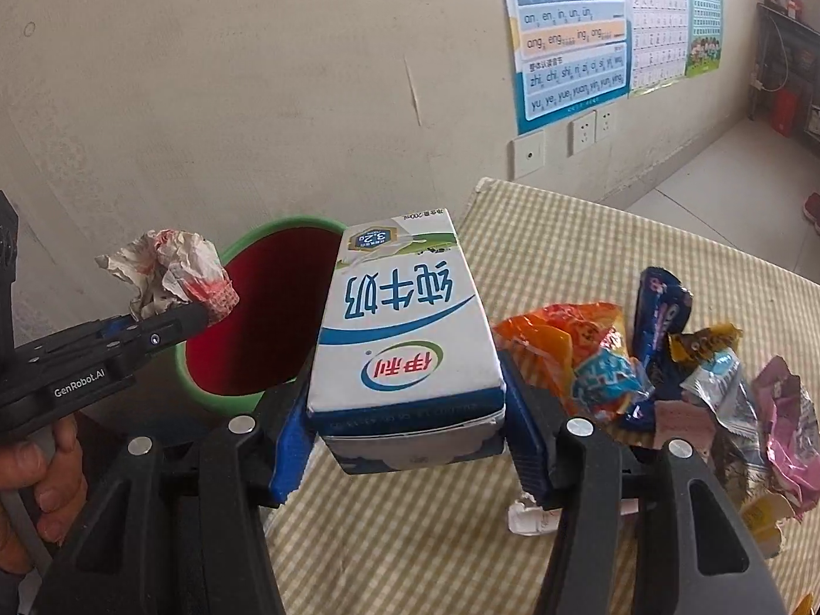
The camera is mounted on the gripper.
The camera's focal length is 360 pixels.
Moving the crushed pink wrapper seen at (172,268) away from the photo's centre by pulling: which side is the puller on, left or right?
left

To drag the crushed pink wrapper away from the centre of the photo, which way should it be pulled, left or right?
left

